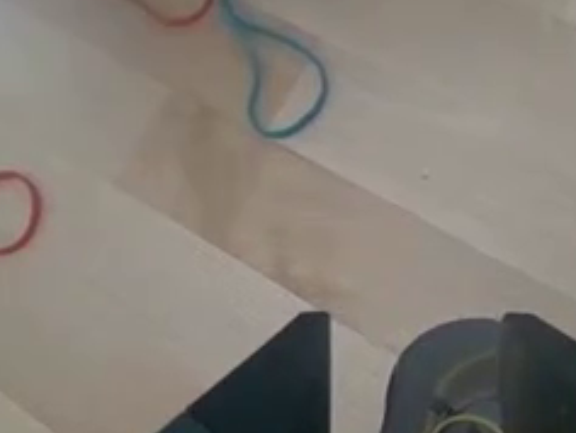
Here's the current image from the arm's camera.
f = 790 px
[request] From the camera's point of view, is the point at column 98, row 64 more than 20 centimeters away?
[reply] Yes
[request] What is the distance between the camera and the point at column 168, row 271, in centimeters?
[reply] Somewhere near 30.8 centimeters.
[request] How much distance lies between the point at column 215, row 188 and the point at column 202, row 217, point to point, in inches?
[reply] I get 0.5 inches.
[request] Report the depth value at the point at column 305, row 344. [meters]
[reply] Looks like 0.093 meters.
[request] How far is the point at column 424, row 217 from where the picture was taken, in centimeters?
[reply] I'd estimate 28.4 centimeters.
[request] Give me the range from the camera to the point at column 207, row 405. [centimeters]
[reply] It's about 7.6 centimeters away.
